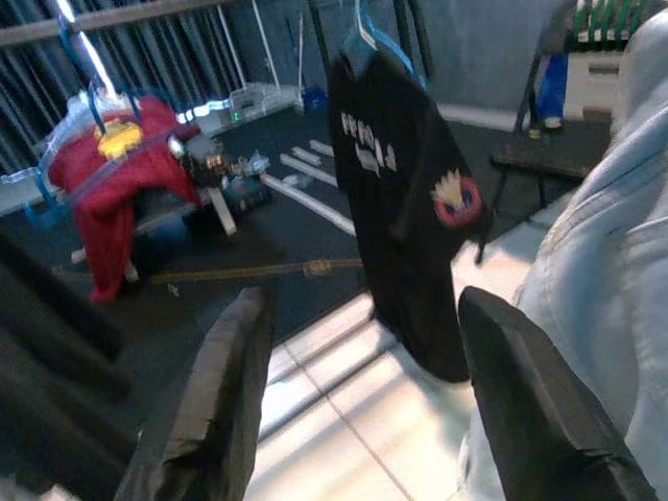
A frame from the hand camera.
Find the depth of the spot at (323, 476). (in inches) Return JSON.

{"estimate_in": 34.9}

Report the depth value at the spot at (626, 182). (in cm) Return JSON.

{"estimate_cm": 18.8}

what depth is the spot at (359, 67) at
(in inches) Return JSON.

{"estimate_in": 25.2}

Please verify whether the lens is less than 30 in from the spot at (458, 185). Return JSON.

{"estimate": true}

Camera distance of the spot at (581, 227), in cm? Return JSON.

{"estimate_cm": 20.3}

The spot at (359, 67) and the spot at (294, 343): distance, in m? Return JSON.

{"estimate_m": 0.799}

